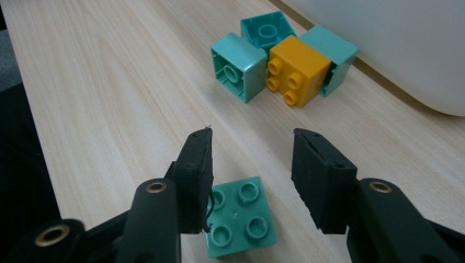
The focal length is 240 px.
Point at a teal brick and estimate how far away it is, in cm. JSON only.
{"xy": [239, 59], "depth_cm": 14.1}
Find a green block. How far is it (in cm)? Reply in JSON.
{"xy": [242, 231], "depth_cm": 10.7}
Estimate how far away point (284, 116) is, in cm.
15.6
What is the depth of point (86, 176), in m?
0.14
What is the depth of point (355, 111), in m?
0.15
